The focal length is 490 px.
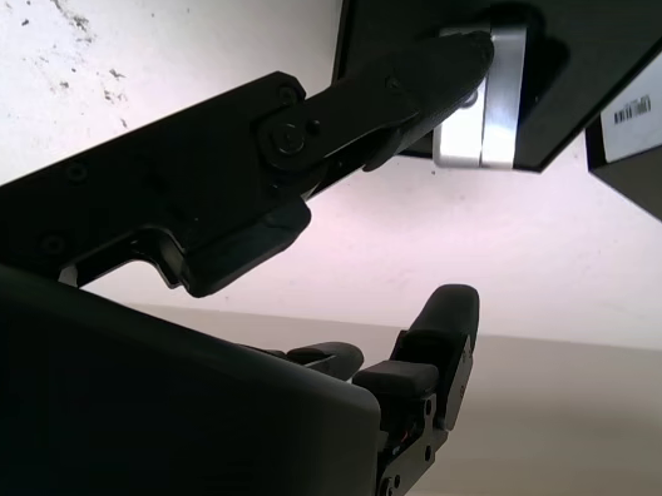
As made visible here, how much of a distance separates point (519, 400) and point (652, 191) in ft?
2.43

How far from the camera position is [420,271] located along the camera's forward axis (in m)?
0.46

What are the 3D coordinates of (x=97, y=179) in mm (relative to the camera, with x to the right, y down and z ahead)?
(-35, -10, 75)

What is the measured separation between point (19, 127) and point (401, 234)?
0.823 feet

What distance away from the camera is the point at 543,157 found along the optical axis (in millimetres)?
182

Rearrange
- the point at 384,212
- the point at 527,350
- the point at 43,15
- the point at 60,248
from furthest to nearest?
1. the point at 527,350
2. the point at 384,212
3. the point at 43,15
4. the point at 60,248

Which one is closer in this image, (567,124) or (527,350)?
(567,124)

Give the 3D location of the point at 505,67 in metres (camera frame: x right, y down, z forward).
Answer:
(0.047, -0.048, 0.132)

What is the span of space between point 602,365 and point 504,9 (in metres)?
0.80

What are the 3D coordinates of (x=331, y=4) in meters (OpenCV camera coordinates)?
(0.000, -0.086, 0.176)

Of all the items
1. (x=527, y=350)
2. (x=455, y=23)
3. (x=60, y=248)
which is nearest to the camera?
(x=60, y=248)

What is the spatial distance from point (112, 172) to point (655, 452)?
114.0cm

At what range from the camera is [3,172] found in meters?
0.34

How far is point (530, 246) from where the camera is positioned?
375 mm

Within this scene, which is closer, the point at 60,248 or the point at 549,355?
the point at 60,248

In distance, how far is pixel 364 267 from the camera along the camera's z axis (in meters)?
0.46

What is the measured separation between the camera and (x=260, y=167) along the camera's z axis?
0.09 metres

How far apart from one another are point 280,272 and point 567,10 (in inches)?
15.99

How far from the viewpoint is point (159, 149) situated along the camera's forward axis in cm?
8.0

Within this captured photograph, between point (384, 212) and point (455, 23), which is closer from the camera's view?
point (455, 23)

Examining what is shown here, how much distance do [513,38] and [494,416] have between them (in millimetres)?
846

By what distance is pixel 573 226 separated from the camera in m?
0.33

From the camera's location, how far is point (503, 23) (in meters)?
0.13
